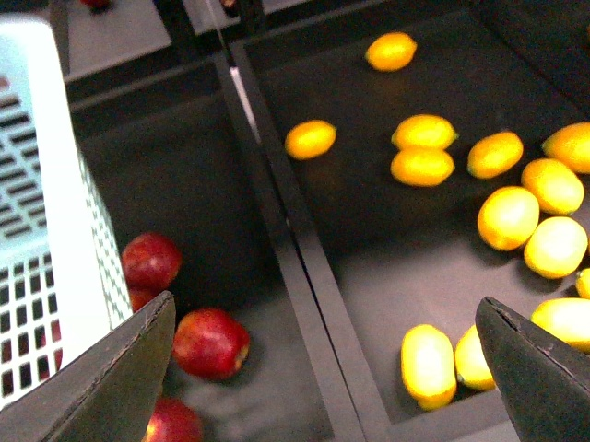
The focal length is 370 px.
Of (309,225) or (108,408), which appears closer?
(108,408)

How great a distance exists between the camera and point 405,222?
0.503 m

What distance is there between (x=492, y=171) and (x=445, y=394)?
1.021 feet

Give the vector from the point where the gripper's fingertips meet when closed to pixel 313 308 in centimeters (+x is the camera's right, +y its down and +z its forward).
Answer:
(1.2, 6.7, 29.7)

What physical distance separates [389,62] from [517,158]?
0.305 m

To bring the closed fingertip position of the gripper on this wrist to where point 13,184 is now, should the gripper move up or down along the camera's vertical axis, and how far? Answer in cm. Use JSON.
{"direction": "up", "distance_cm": 5.8}

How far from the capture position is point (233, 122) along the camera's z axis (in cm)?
60.7

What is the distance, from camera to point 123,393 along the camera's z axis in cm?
7.4

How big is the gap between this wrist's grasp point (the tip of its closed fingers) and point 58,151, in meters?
0.177

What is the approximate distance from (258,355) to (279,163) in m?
0.265

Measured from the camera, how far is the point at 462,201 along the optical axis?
1.663 feet

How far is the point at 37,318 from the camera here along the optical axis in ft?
1.071

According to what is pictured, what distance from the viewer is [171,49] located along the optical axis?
776mm

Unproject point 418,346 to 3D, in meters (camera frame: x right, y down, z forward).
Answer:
(0.125, 0.123, 0.370)

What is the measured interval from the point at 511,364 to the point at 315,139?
0.516 metres

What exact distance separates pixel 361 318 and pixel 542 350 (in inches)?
14.55

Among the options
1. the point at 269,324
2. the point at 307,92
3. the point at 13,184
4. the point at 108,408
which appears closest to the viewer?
the point at 108,408

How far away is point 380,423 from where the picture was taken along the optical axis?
12.79 inches

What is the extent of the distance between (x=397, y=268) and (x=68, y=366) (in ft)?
1.426

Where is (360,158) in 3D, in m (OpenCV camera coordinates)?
(0.104, -0.106, 0.582)

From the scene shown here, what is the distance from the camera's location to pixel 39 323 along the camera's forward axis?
316mm

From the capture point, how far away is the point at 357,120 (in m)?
0.638

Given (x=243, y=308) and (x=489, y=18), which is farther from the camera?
(x=489, y=18)

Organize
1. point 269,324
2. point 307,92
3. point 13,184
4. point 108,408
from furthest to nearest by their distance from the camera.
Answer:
point 307,92, point 269,324, point 13,184, point 108,408

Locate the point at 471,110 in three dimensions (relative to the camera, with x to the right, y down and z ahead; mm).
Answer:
(293, -192, 607)

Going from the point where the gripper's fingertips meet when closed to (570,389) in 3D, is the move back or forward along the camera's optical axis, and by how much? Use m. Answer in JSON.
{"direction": "back", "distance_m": 0.031}
